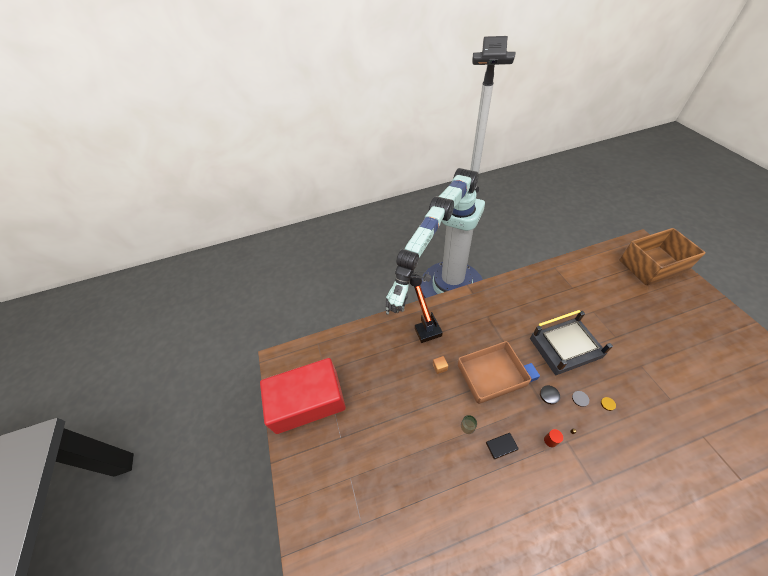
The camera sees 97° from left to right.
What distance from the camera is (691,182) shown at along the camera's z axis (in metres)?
3.216

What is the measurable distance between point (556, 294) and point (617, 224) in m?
1.905

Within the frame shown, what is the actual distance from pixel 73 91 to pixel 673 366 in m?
3.421

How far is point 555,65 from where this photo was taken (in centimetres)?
291.9

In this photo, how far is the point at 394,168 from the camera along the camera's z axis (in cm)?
316.9

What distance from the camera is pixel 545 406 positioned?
1.289 metres

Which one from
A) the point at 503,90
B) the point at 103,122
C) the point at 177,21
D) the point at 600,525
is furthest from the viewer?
the point at 503,90

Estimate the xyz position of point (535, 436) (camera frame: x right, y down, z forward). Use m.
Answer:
(0.543, 0.532, 1.227)

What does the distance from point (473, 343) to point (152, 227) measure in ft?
9.143

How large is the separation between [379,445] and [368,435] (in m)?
0.054

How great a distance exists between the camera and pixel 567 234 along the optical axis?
2921 millimetres

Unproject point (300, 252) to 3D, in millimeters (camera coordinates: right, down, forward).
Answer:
(-736, -313, 3020)

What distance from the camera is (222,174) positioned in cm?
270.6

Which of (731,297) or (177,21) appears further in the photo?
(731,297)

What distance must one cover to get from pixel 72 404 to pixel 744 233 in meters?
5.184

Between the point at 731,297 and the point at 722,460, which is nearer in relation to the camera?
the point at 722,460

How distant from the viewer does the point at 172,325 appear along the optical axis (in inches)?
103.67

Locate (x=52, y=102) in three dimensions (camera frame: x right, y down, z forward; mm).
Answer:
(-1994, -1116, 2061)

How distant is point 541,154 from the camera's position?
142.43 inches

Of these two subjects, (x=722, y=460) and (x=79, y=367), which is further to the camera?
(x=79, y=367)

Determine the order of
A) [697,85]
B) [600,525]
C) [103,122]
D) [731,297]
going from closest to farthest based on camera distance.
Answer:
[600,525] → [103,122] → [731,297] → [697,85]

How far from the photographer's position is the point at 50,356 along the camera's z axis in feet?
8.332

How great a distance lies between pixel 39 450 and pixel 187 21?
233.4 cm
